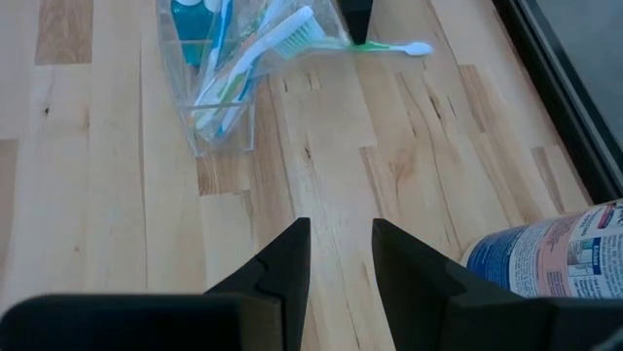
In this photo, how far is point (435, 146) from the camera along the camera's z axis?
329 mm

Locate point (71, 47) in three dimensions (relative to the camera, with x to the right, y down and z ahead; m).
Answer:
(-0.227, -0.121, 0.295)

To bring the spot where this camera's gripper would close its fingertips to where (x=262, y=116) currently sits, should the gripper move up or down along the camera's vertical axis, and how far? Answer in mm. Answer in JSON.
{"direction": "up", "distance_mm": 76}

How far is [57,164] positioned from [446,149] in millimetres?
357

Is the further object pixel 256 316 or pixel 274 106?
pixel 274 106

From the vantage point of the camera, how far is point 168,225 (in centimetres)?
25.6

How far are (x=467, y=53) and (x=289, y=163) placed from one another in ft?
0.886

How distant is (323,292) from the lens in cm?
26.0

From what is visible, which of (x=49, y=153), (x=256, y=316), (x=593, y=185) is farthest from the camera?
(x=593, y=185)

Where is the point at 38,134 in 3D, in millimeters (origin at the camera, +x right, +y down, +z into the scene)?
(-229, -35, 262)

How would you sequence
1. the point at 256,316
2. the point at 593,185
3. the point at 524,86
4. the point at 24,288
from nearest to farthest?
the point at 256,316 → the point at 24,288 → the point at 593,185 → the point at 524,86

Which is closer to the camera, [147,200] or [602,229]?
[602,229]

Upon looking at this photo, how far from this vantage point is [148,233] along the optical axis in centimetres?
25.1

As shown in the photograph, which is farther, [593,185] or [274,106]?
[593,185]

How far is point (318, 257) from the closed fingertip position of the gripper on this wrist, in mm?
167

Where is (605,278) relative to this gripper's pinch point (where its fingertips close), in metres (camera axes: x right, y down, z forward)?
(0.140, 0.034, 0.051)

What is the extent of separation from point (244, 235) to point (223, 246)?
0.062ft

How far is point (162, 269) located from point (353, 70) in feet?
0.877

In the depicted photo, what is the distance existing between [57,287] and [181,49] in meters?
0.216

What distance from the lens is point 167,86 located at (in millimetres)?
299

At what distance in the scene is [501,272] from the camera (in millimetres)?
231

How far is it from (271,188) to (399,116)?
0.158 m

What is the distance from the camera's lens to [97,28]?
307 millimetres

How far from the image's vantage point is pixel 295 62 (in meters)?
0.334

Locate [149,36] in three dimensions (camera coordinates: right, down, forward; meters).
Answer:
(-0.163, -0.140, 0.315)

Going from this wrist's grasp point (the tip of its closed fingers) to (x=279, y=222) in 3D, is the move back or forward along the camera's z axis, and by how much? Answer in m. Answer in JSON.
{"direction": "forward", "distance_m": 0.164}

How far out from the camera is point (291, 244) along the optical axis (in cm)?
8.3
